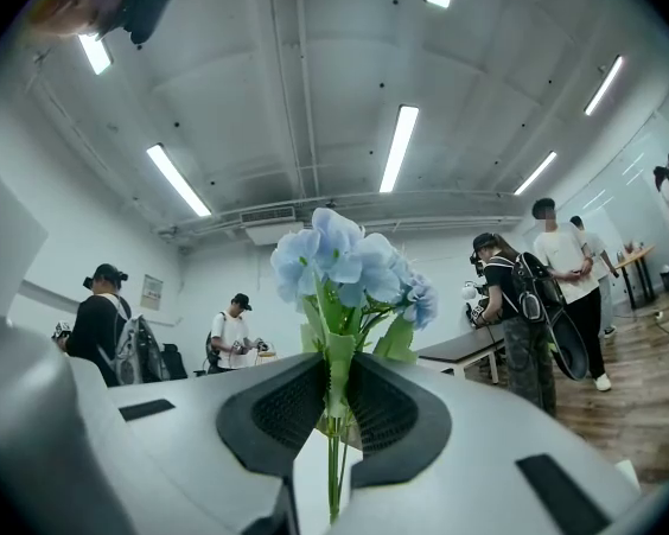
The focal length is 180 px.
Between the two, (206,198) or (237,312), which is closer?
(237,312)

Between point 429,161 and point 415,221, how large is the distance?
4.037 ft

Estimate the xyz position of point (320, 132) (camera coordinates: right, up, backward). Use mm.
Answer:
(-204, 1861, -2097)

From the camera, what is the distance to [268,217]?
2631 millimetres

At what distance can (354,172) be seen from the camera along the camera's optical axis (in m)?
2.884

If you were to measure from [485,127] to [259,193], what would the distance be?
4182 millimetres

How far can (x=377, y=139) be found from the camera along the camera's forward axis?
7.583ft

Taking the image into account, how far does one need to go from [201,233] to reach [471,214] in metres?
5.719

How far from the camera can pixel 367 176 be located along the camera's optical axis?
3.005 m

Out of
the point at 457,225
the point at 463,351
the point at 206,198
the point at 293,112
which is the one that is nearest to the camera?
the point at 463,351

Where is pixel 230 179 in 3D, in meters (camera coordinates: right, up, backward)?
(-1.620, 1.343, -2.385)

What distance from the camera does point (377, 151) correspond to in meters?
2.522

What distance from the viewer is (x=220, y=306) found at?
294.9 cm

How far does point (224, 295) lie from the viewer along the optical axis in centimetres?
301.4

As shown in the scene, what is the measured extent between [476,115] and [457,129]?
416mm

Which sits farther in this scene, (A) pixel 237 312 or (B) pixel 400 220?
(B) pixel 400 220

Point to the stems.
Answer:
(336,428)

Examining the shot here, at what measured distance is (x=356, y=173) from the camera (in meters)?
2.908
